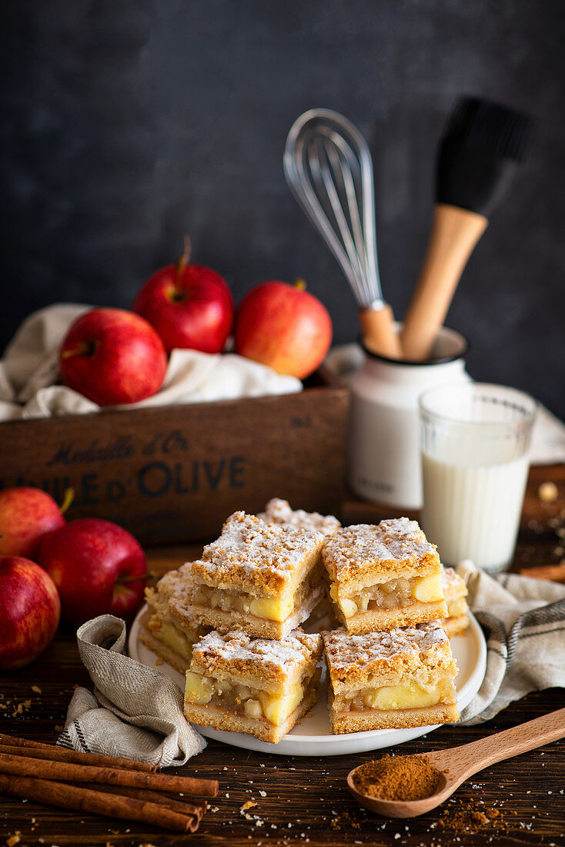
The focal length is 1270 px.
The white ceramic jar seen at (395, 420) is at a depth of 91.6 centimeters.
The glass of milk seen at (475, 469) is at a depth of 84.5 centimeters.
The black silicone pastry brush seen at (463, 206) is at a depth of 90.9 centimeters.
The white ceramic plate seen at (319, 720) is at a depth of 71.2 centimeters.
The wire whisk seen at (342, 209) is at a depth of 105.7 centimeters.
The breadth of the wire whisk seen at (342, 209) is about 5.3 centimeters.
